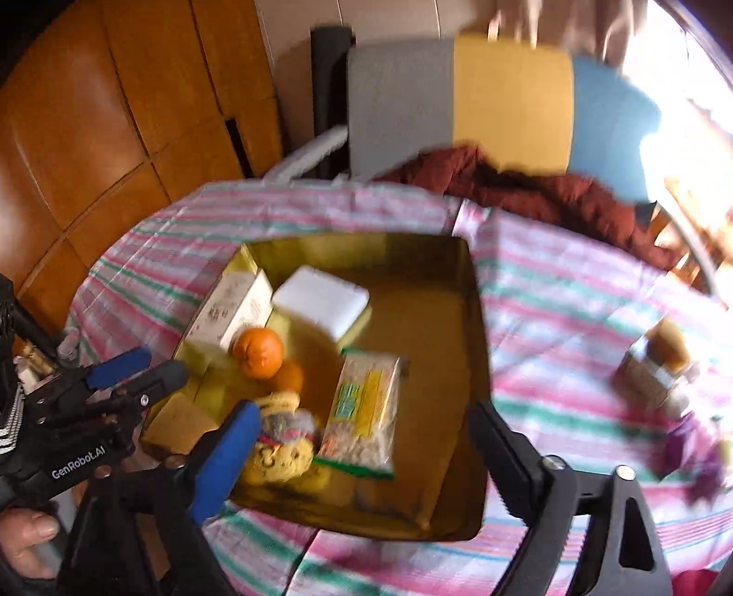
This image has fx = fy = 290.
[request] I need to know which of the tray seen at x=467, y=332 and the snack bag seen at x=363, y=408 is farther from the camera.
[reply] tray
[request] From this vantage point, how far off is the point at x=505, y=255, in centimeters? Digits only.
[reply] 33.5
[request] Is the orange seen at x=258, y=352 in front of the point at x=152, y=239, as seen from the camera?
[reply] Yep
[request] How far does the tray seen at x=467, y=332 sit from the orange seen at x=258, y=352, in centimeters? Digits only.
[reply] 19.3
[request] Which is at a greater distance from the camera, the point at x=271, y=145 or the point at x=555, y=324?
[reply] point at x=271, y=145
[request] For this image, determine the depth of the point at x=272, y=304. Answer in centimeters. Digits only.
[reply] 30.5
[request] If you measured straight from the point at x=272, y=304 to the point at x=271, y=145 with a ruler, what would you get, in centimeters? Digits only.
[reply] 121.3
